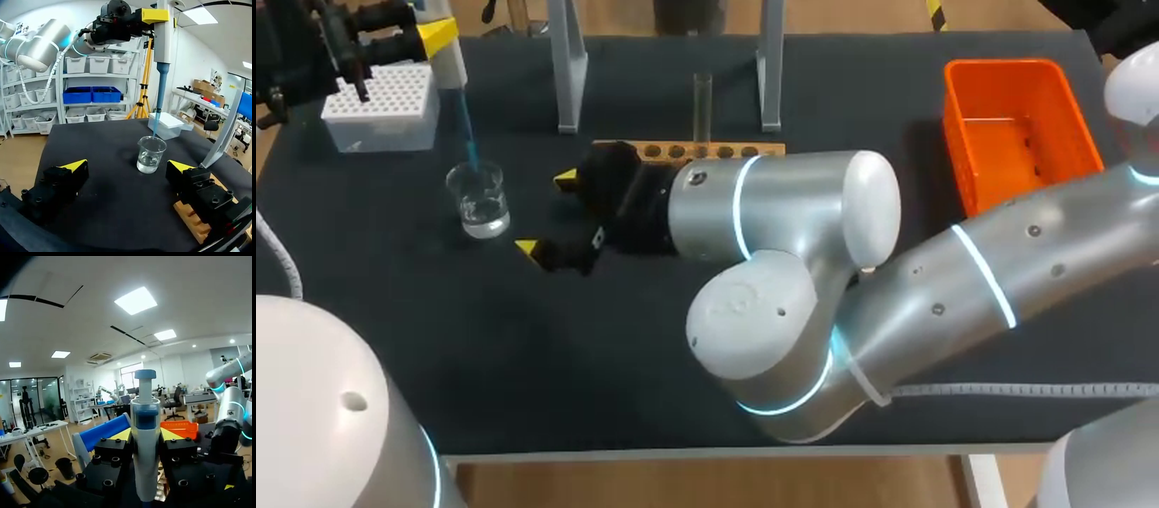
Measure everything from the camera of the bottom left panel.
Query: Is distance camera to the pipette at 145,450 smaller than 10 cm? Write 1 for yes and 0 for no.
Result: 1
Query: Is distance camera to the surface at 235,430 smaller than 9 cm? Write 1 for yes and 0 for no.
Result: 0
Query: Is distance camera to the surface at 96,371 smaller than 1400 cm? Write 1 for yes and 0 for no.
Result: 1
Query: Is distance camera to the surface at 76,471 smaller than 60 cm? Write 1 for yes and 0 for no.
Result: 0
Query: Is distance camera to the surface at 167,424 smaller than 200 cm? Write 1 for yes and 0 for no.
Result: 1
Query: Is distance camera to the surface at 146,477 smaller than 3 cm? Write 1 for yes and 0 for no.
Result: 0
